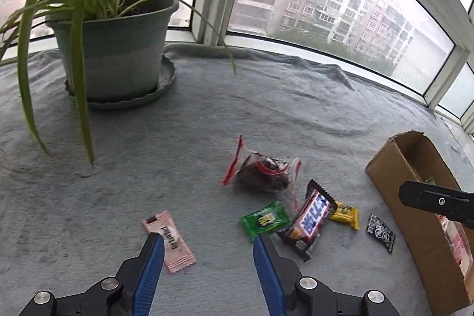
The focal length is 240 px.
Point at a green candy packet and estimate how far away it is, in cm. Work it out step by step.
Location: (271, 217)
Edge pixels: (260, 209), (271, 232)
Size in pixels = sqrt((271 - 260)**2 + (232 - 209)**2) = 25 px
Actual size ~ 2.3 cm
Distance from the camera = focal length * actual size / size in pixels = 240 * 2.3 / 25 = 22.1 cm
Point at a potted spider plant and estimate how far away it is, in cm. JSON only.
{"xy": [109, 30], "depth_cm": 16.9}
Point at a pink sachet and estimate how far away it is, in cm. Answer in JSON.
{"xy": [178, 254], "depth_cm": 17.5}
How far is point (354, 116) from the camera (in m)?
0.356
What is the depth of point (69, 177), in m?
0.196
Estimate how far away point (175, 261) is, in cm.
17.2
